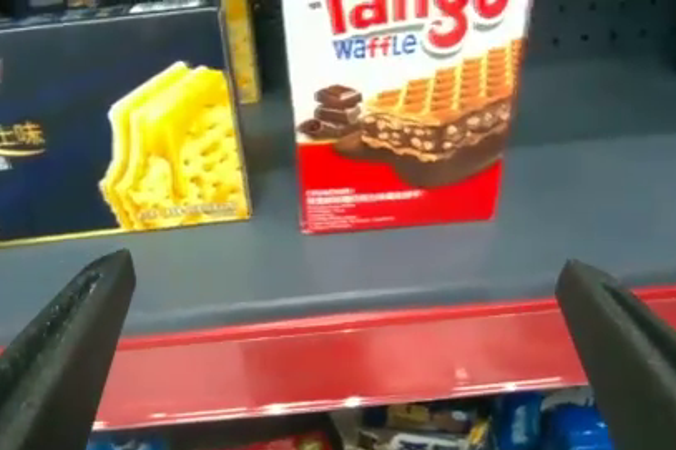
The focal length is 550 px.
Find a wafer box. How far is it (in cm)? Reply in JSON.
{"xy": [404, 67], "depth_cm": 22.2}
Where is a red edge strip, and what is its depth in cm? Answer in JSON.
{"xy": [371, 357], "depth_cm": 23.7}
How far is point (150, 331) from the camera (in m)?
0.24
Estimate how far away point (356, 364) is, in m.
0.24
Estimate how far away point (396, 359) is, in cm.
23.7
